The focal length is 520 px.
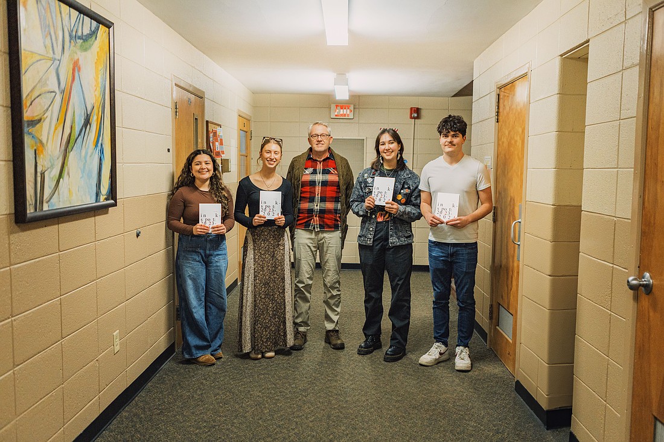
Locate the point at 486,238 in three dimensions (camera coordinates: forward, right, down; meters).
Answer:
(4.03, 1.20, 0.14)

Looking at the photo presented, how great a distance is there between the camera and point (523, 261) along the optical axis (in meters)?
3.17

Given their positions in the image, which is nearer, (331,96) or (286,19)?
(286,19)

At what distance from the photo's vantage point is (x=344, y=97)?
6.52 meters

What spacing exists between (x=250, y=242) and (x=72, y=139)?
1.51 m

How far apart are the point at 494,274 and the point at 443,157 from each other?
3.33 feet

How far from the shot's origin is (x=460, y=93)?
23.3 feet

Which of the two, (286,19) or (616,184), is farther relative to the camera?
(286,19)

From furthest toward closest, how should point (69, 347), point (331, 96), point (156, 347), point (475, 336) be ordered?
1. point (331, 96)
2. point (475, 336)
3. point (156, 347)
4. point (69, 347)

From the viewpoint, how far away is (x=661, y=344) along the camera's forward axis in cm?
177

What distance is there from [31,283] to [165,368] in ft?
5.46

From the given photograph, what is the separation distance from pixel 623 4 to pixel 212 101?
11.8 ft

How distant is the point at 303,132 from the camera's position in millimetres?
7160

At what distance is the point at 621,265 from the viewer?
6.76 feet

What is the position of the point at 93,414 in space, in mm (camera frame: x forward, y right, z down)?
(2545, -1163, 946)

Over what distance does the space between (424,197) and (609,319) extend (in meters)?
1.63

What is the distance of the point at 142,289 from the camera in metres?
3.19

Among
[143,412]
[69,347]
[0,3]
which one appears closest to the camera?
[0,3]

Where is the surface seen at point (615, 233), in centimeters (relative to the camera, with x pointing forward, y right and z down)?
(210, 114, 5)

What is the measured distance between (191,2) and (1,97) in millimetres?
1593

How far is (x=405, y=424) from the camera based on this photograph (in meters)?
2.73

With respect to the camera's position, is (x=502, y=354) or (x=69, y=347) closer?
(x=69, y=347)

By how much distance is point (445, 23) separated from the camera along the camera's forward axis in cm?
349
